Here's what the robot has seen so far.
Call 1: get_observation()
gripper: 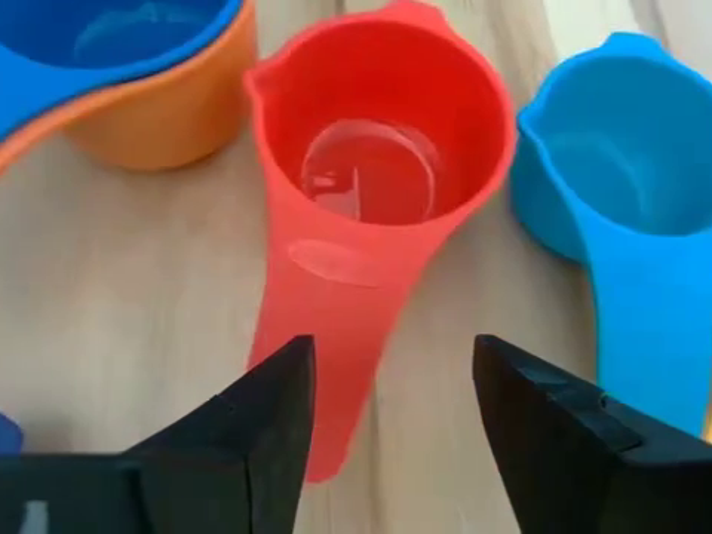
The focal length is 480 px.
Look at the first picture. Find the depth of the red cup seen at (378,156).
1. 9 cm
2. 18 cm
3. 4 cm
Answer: 2.
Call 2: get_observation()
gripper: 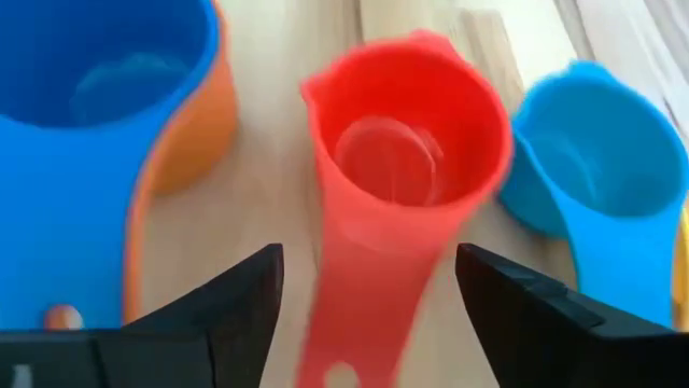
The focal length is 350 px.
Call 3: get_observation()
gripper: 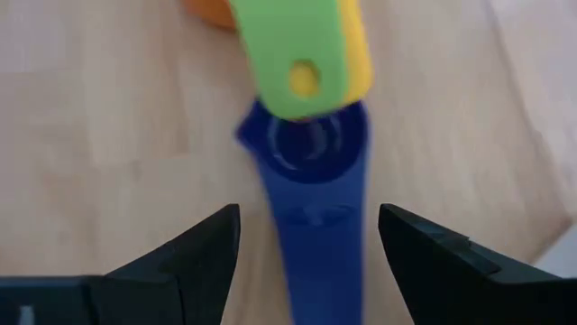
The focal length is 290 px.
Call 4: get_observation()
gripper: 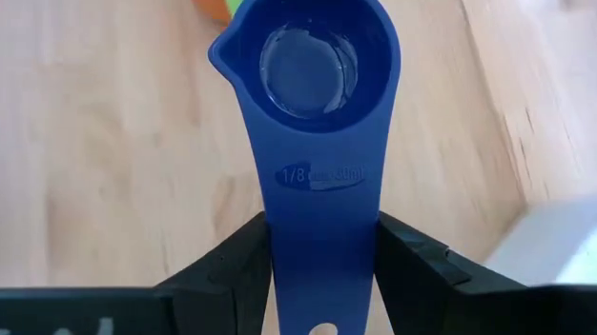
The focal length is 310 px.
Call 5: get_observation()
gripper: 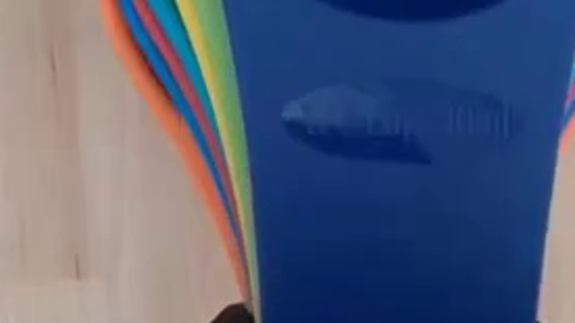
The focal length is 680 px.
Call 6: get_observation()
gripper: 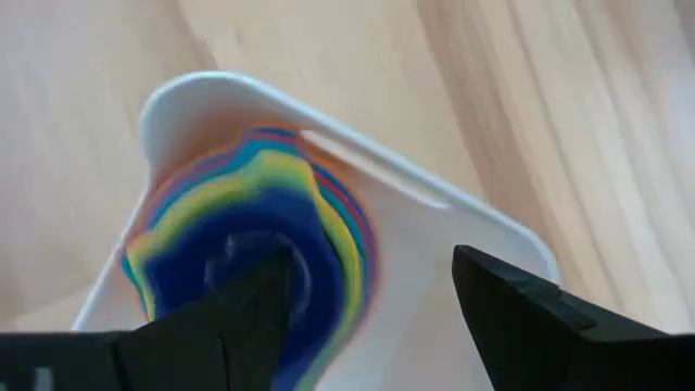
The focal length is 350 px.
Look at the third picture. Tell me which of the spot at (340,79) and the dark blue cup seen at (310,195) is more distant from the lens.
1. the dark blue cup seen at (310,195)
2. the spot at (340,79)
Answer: 1.
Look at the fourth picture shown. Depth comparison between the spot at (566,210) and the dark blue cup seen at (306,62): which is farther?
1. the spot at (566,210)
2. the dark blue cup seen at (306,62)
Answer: 1.
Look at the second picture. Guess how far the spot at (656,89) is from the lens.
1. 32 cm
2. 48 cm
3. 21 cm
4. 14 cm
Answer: 3.
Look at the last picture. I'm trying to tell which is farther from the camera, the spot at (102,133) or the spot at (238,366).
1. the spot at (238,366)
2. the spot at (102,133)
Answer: 2.
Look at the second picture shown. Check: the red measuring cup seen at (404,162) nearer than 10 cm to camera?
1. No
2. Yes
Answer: 1.
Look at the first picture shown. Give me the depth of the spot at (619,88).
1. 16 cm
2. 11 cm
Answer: 1.
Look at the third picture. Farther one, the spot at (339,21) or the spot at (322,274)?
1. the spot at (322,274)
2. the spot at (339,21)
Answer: 1.
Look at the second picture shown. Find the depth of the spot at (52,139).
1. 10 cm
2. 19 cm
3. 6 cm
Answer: 1.
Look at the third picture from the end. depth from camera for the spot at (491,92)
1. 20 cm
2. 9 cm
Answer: 1.
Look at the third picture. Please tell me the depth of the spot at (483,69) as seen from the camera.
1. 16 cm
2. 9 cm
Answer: 1.
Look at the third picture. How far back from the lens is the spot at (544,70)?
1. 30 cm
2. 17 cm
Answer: 2.
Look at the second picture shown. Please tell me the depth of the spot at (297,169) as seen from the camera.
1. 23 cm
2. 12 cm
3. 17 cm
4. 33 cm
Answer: 3.
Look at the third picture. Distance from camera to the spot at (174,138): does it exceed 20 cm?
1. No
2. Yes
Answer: 1.
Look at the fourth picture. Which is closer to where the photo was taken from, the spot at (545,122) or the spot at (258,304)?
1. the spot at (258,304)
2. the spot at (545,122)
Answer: 1.
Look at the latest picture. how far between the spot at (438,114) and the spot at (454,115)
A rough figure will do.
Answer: 1 cm
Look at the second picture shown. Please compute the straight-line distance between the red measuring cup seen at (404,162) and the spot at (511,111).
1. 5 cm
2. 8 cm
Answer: 2.
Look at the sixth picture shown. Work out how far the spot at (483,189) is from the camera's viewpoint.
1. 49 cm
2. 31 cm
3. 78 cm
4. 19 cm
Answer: 4.
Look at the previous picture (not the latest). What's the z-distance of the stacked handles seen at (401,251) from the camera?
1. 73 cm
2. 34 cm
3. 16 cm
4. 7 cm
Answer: 4.
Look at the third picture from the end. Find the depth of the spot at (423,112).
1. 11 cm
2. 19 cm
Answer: 2.
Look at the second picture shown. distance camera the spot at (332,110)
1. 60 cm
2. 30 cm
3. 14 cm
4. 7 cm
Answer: 3.
